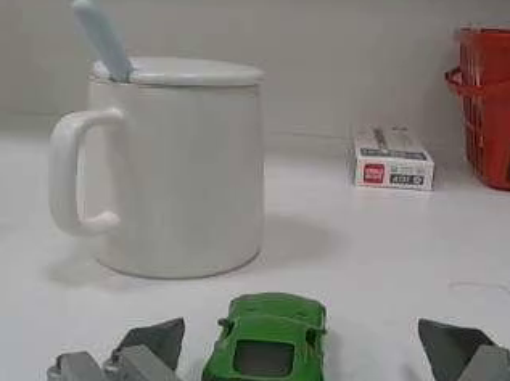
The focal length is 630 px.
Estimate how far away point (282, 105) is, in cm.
64.9
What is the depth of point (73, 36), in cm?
66.3
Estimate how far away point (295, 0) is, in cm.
61.8
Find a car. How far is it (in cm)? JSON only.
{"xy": [271, 341], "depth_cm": 19.7}
